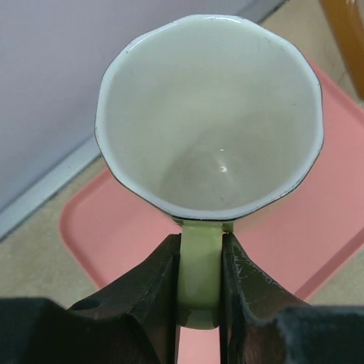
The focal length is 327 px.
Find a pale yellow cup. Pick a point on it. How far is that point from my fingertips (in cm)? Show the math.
Where the fingertips would meet: at (203, 240), depth ~ 14.8 cm
Pale yellow cup: at (209, 114), depth ~ 15.4 cm
Ahead = object depth - fingertip depth = 15.4 - 14.8 = 0.6 cm
Right of the fingertips ~ 0.2 cm
Down from the fingertips ~ -5.9 cm
Distance = sqrt(ahead**2 + right**2 + down**2) = sqrt(0.6**2 + 0.2**2 + (-5.9)**2) = 5.9 cm
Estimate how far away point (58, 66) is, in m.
0.258
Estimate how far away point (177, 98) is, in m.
0.145
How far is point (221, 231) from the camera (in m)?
0.116
